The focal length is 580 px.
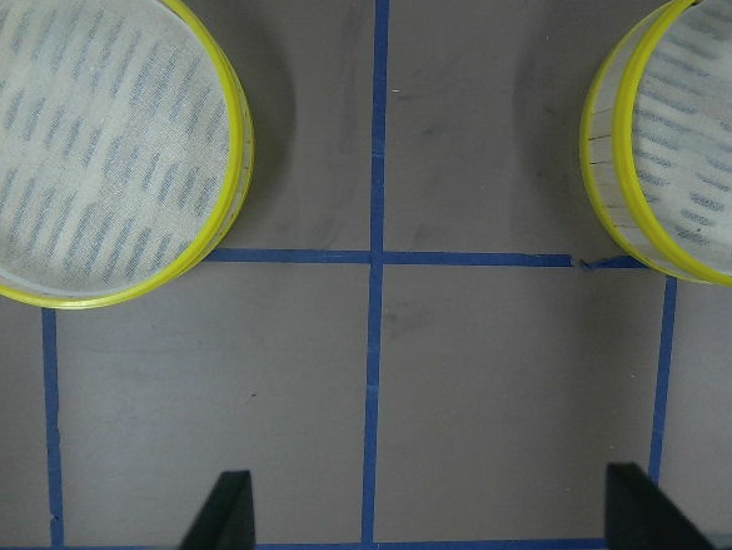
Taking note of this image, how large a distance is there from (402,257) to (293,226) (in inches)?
3.37

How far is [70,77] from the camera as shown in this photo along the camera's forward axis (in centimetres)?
38.7

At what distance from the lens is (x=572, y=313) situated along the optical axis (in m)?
0.453

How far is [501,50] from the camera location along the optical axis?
423mm

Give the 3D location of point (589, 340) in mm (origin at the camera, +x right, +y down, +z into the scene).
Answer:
(179, 52, 456)

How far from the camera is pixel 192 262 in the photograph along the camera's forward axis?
381 mm

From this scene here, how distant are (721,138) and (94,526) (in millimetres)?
563

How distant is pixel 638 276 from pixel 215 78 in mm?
348

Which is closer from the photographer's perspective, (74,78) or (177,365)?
(74,78)

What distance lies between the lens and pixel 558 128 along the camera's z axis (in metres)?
0.433

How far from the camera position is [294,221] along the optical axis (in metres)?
0.435

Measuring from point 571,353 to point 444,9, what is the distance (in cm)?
28.1

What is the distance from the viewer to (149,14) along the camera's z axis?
37.6 centimetres

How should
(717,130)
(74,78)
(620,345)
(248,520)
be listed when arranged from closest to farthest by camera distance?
(248,520), (74,78), (717,130), (620,345)

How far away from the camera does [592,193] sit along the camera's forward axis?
43.1cm

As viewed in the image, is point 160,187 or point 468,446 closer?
point 160,187

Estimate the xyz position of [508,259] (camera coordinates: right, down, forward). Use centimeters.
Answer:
(11.1, -1.2, 44.5)

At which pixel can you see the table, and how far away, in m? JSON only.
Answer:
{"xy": [432, 524], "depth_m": 0.473}
